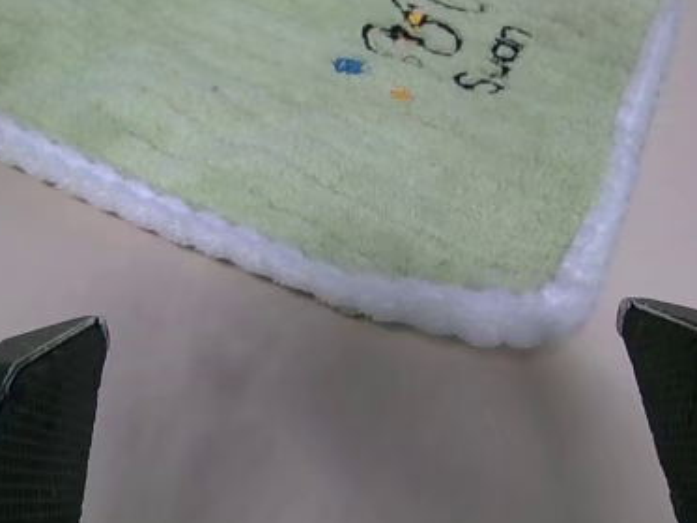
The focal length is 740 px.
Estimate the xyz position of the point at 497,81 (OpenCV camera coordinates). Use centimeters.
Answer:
(4.6, -5.6, 23.7)

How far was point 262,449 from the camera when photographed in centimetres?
14.1

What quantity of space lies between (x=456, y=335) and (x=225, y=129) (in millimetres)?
85

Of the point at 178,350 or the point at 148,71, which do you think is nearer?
the point at 178,350

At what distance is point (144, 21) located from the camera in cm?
22.9

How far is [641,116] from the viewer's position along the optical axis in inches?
9.28

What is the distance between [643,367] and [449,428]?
0.182ft

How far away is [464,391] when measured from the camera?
6.13 inches

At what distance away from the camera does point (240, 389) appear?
0.149 m

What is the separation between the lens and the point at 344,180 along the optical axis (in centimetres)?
19.3

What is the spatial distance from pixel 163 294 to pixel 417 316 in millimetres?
57

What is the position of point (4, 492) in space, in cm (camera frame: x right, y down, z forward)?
(-3.2, 2.1, 6.5)

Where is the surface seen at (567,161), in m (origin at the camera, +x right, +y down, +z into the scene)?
(0.061, -0.028, 0.214)

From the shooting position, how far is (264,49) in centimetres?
22.9

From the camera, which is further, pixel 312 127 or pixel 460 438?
pixel 312 127

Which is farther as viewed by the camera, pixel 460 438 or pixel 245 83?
pixel 245 83

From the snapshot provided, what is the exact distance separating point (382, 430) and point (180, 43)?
13.8 centimetres

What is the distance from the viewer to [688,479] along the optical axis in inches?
3.47

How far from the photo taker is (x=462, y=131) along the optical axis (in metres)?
0.216

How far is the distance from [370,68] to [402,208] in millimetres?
62
